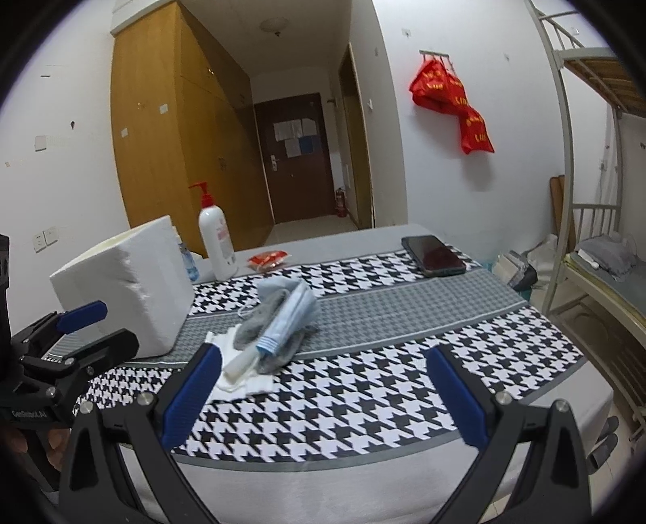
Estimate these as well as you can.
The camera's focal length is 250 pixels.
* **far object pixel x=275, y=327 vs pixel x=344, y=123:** Pixel x=344, y=123.
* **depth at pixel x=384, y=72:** 41.6 in.
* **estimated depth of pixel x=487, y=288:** 12.1 in.
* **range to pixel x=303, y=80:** 116.9 in.
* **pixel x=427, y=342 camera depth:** 9.6 in.
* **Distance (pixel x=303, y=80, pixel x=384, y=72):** 107.9 in.
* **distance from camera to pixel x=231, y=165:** 83.4 in.
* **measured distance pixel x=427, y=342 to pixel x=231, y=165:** 94.7 in.
